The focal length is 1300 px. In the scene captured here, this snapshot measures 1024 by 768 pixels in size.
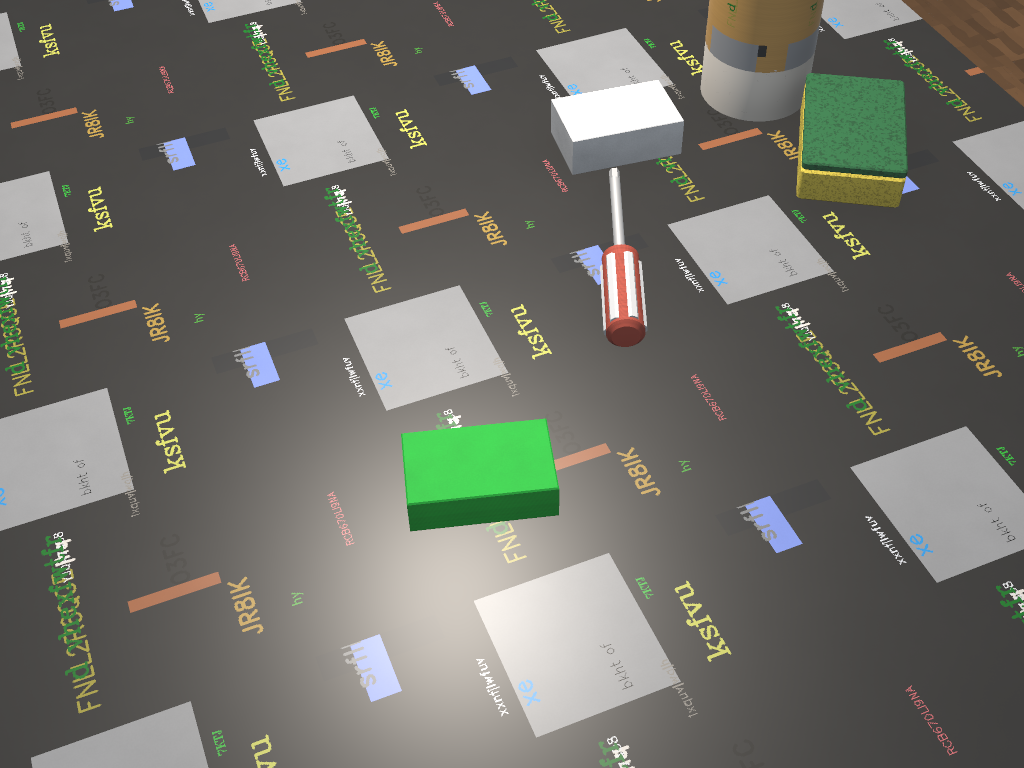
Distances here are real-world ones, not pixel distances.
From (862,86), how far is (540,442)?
1.240 ft

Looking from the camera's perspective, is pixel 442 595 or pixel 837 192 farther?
pixel 837 192

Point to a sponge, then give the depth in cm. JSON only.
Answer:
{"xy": [852, 140], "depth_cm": 84.5}

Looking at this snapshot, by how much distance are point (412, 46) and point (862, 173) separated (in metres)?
0.356

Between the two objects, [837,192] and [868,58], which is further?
[868,58]

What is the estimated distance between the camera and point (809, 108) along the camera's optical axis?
869 mm

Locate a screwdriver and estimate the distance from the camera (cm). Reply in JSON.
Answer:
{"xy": [622, 281], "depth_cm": 76.9}

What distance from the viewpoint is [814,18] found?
866 mm

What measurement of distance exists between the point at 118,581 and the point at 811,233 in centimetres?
46.9

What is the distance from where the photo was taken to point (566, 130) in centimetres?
86.4

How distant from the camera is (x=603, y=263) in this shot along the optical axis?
31.15 inches

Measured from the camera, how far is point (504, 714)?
1.992ft

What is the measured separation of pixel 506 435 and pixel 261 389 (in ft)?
0.506

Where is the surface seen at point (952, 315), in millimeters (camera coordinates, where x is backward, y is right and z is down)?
(-778, 263, -41)

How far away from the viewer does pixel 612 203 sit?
832 mm

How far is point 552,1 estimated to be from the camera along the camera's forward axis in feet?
3.351

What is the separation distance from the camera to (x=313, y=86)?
0.950m

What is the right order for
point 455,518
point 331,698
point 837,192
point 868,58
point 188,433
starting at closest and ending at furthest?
point 331,698 → point 455,518 → point 188,433 → point 837,192 → point 868,58

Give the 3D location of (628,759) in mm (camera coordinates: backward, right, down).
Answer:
(-591, 53, 170)
